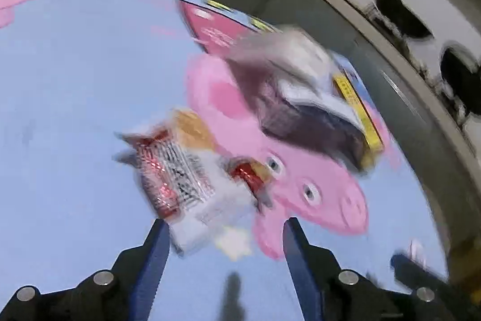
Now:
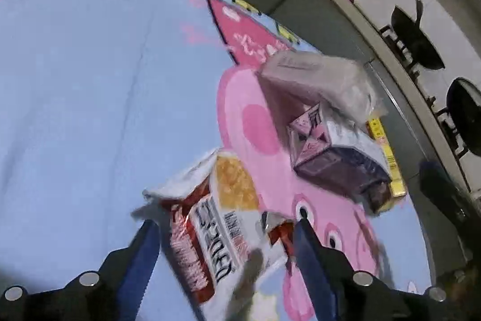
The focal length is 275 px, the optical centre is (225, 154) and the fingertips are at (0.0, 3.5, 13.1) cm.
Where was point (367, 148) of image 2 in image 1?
[332, 106]
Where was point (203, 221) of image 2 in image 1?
[167, 158]
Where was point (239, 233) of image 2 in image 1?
[203, 171]
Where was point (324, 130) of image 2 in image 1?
[282, 91]
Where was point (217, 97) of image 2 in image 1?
[186, 78]
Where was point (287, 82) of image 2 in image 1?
[248, 59]
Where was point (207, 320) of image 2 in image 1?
[178, 240]
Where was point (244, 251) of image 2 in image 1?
[209, 186]
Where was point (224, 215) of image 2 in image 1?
[188, 155]
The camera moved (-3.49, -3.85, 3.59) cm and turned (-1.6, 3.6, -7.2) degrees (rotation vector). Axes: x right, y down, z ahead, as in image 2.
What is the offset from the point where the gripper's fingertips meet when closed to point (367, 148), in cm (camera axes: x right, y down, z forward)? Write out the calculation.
Match in image 1: (332, 106)
Lens distortion: too large to triangulate
Depth: about 22.9 cm
Right of the camera: about 13.0 cm
Down from the camera: about -0.6 cm
Offset = (right, down, depth) - fingertips = (13.0, -0.6, 22.9) - (0.0, 3.5, 13.1) = (13.0, -4.1, 9.8) cm
Between the fingers? no
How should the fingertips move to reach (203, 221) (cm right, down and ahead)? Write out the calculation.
Match in image 1: (167, 158)
Lens distortion: small
With the camera's turn undone = (167, 158) rotated by (1.6, -3.6, 7.2) degrees = (149, 142)
Disparity in y = 142 - 221 = -79 px
Pixels from centre = 142 - 154 = -12 px
Depth = (focal length * move down - pixels from centre * move ahead) / disparity = (275 * (-3.85) - (-12) * 3.59) / (-79) = (-1058.75 - (-43.08)) / (-79) = -1015.67 / (-79) = 12.9 cm
Right of the camera = (x - centre x) * depth / focal length = (203 - 225) * 12.9 / 275 = -1.0 cm
Down from the camera = (y - centre y) * depth / focal length = (221 - 154) * 12.9 / 275 = 3.1 cm
Offset = (right, down, depth) - fingertips = (-1.0, 3.1, 12.9) - (0.0, 3.5, 13.1) = (-1.0, -0.4, -0.2) cm
Between the fingers? yes
